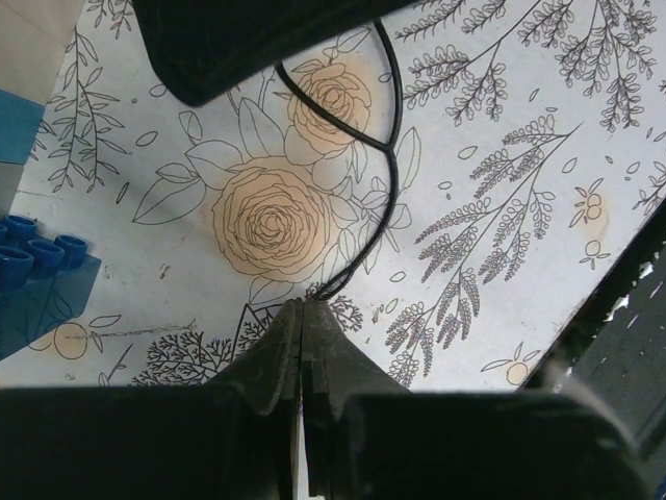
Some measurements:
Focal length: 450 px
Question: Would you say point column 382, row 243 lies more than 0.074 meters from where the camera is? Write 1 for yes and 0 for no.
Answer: 1

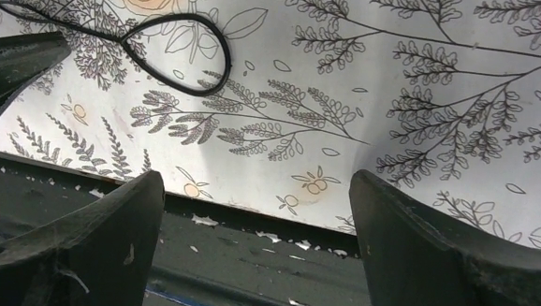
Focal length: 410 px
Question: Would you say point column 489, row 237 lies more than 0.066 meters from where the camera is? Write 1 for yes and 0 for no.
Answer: 1

